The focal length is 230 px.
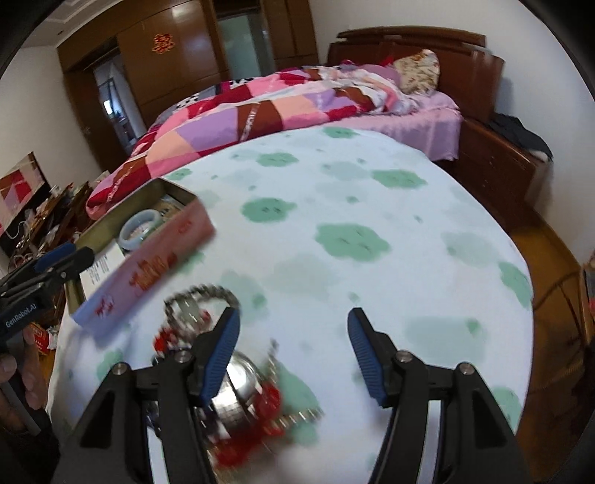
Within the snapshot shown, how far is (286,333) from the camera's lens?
0.526 ft

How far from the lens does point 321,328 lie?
15.8cm

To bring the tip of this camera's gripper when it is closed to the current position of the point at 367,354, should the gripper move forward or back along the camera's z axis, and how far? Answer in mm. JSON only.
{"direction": "back", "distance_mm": 45}

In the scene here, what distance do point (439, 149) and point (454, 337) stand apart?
123.4 centimetres

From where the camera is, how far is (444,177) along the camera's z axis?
0.236 metres

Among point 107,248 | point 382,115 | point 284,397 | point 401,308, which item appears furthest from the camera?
point 382,115

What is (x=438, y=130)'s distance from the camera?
864 mm

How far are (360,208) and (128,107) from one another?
195.54 inches

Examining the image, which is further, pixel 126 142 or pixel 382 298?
pixel 126 142

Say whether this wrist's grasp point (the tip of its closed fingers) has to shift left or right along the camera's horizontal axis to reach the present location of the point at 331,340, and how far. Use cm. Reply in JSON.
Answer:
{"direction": "right", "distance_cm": 2.8}

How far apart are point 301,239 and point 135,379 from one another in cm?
18.1

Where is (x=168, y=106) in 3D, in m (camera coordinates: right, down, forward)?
(-1.661, -2.010, 2.285)

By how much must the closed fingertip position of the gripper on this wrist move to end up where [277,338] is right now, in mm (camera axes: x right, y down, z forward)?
(-10, 25, 30)

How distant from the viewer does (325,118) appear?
0.818 metres

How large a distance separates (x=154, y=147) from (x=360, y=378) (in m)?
1.004

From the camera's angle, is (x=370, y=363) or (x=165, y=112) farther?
(x=165, y=112)

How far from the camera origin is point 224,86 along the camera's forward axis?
155.1 centimetres

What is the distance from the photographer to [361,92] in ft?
2.876

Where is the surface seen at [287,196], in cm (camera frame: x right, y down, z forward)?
(-0.3, -7.0, 26.8)

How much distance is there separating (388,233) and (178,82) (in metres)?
3.333

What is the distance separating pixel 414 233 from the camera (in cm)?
19.4

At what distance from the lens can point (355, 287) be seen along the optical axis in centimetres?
17.4

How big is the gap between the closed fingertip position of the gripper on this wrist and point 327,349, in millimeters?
42

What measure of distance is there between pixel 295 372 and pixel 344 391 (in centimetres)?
3.6

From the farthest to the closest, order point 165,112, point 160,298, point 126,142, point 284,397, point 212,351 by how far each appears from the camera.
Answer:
point 126,142 → point 165,112 → point 160,298 → point 284,397 → point 212,351

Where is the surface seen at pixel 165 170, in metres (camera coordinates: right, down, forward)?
(-0.470, -0.315, 0.723)

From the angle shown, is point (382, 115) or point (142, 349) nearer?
point (142, 349)
